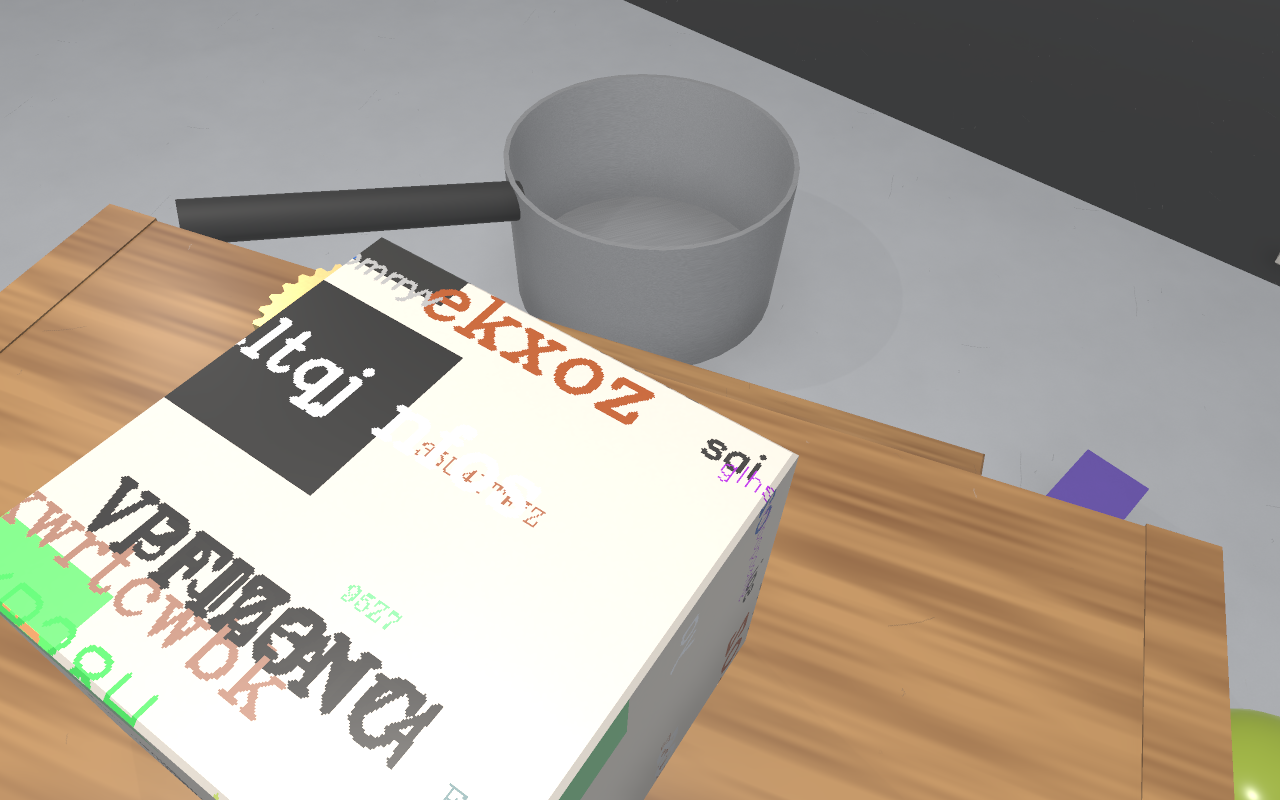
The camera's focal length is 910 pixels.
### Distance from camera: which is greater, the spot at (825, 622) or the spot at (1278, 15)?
The spot at (1278, 15).

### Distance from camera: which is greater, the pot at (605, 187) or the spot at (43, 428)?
The pot at (605, 187).

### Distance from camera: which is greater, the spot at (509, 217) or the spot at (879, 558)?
The spot at (509, 217).

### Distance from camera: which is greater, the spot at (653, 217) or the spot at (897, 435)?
The spot at (653, 217).

